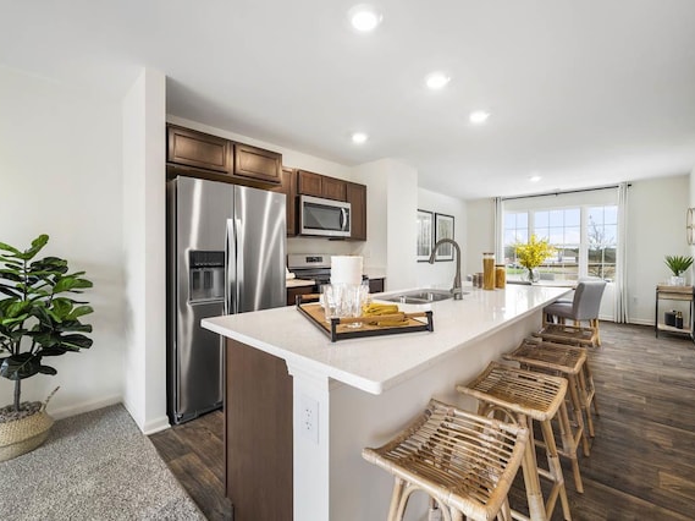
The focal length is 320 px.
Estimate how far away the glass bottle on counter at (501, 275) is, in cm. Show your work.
Edges: (500, 264), (500, 289)
Real size ≈ 21.1 cm
Apparent size = 289 - 264 = 25 px
Depth = focal length · real size / apparent size = 320 · 21.1 / 25 = 270.1 cm
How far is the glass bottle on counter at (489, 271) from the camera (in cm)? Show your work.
Edges: (489, 253), (488, 290)
Real size ≈ 30.6 cm
Apparent size = √((489 - 488)² + (290 - 253)²) = 37 px
Depth = focal length · real size / apparent size = 320 · 30.6 / 37 = 264.6 cm
